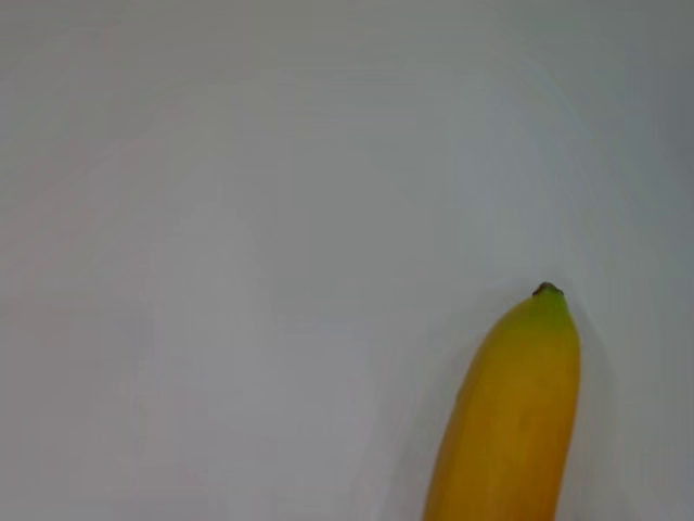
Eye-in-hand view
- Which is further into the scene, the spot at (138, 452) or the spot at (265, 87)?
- The spot at (265, 87).
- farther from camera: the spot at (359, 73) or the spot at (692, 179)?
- The spot at (359, 73).
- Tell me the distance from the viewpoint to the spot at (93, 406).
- 28.7 cm.
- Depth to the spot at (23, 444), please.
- 28.4 cm.
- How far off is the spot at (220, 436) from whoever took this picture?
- 27.5 cm.
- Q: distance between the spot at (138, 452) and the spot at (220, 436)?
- 3.5 cm.
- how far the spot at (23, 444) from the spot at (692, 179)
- 31.3 cm.
